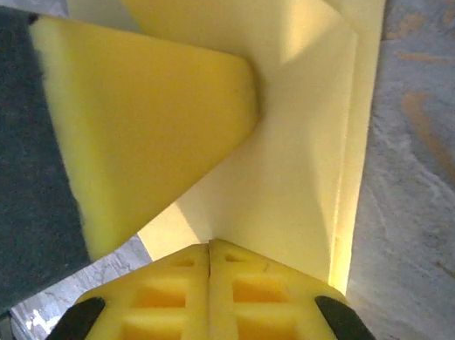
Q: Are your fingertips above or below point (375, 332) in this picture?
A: In the picture, the fingertips are above point (375, 332).
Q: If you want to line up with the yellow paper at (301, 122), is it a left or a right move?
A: Going by the photo, right.
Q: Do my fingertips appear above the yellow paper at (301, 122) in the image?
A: No.
